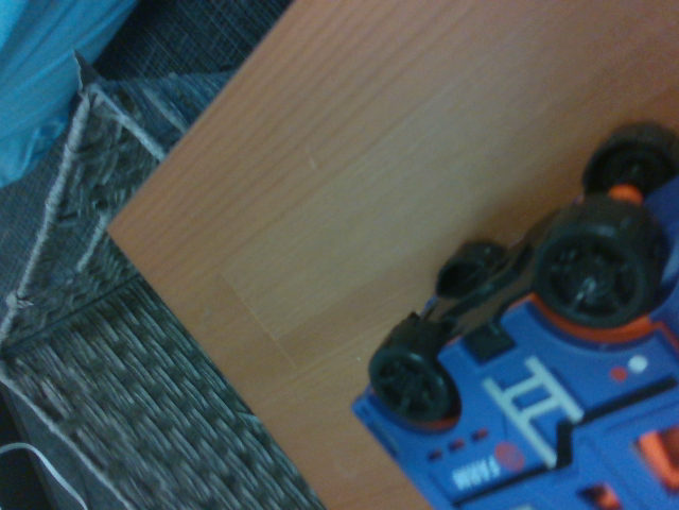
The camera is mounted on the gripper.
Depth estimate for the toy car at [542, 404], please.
11.1 cm
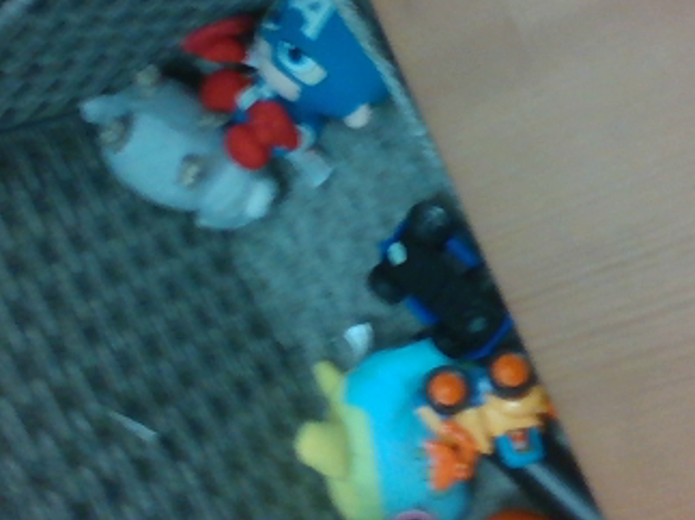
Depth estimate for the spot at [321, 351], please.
89.0 cm
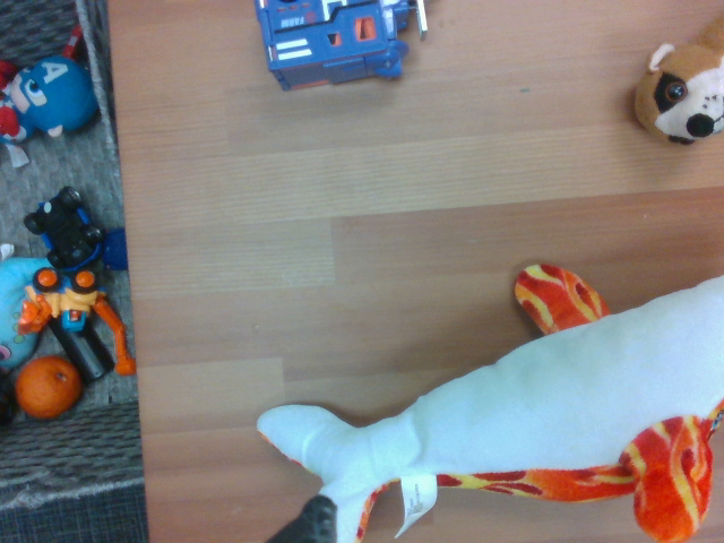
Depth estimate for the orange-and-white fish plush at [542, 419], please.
32.7 cm
